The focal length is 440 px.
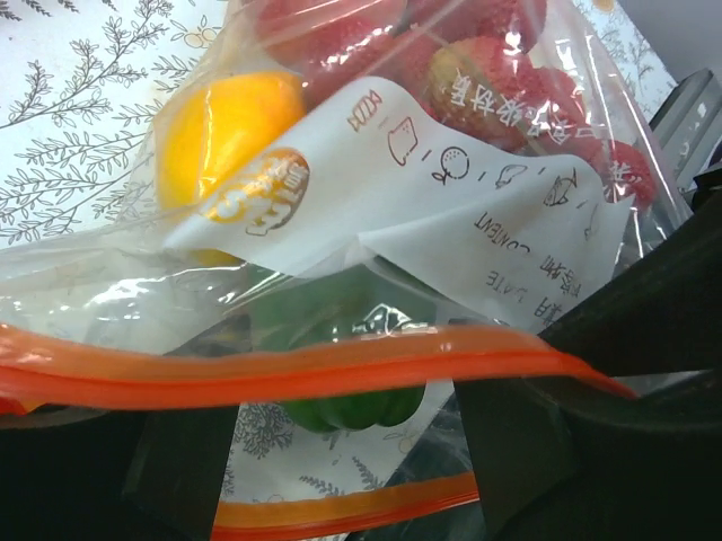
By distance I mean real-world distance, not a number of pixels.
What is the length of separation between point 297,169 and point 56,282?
0.133 metres

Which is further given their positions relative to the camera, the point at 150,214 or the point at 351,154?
the point at 150,214

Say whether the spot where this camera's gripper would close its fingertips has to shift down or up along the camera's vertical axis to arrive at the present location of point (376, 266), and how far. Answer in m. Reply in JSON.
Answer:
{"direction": "up", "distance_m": 0.020}

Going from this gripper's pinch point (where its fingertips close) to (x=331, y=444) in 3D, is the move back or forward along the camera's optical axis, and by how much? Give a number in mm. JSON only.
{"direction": "forward", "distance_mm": 69}

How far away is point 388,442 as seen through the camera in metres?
0.231

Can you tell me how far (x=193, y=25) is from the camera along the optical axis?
242mm

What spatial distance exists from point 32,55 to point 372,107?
0.187 metres

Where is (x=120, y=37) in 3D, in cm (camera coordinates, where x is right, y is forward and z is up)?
(-11.9, 22.4, 12.1)

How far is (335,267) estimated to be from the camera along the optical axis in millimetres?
119

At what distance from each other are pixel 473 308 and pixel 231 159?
3.37 inches

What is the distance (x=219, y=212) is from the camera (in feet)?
0.378

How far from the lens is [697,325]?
0.092m

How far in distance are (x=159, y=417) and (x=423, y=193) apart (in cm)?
8.4

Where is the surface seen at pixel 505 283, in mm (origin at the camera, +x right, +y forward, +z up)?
(45, 129, -3)

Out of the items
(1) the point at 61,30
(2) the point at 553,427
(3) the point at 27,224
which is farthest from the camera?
(1) the point at 61,30

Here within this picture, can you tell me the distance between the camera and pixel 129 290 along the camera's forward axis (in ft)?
0.623

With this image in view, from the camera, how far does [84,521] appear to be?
0.211 ft

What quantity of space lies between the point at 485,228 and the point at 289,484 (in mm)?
153

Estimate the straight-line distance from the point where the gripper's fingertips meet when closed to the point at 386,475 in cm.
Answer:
11.6

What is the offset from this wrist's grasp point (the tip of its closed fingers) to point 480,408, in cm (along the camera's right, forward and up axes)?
(3.5, -3.3, -1.7)

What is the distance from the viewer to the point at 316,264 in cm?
11.9

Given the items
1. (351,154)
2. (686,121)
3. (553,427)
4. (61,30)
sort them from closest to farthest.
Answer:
(553,427), (351,154), (61,30), (686,121)

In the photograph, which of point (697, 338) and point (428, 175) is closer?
point (697, 338)

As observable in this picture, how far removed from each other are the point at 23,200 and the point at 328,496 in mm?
192

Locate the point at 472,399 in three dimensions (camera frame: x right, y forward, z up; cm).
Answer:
(3.4, 12.4, -3.5)

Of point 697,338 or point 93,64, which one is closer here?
point 697,338

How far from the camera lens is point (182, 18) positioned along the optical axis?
241 millimetres
